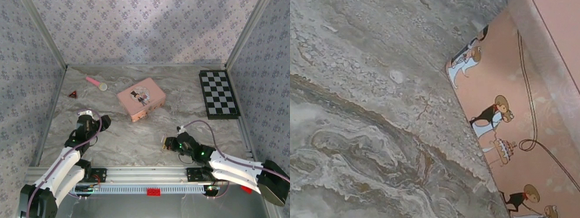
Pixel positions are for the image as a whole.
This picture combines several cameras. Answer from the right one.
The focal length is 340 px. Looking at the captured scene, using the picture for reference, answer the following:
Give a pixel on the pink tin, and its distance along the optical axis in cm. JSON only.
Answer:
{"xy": [578, 114], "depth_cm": 19.2}

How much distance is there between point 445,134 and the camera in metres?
0.246

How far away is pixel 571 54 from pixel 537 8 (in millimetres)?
32

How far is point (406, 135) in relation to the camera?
22.6 centimetres

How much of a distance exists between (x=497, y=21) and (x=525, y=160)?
91mm

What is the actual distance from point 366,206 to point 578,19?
173 millimetres

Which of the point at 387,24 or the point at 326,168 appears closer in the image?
the point at 326,168

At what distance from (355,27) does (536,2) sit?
0.117 m

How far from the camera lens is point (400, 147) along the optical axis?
0.219 meters

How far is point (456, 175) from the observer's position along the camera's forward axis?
0.236 m

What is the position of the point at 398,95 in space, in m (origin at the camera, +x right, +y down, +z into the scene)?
(-0.025, -0.009, 0.237)

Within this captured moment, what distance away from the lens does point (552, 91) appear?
20.2 cm

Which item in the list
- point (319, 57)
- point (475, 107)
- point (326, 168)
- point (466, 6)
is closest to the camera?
point (326, 168)

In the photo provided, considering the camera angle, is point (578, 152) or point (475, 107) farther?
point (475, 107)

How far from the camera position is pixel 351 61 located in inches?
8.88

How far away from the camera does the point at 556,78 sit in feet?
0.651

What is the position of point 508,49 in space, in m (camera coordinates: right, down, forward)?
(0.045, -0.036, 0.220)

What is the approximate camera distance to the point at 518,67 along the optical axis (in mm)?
217
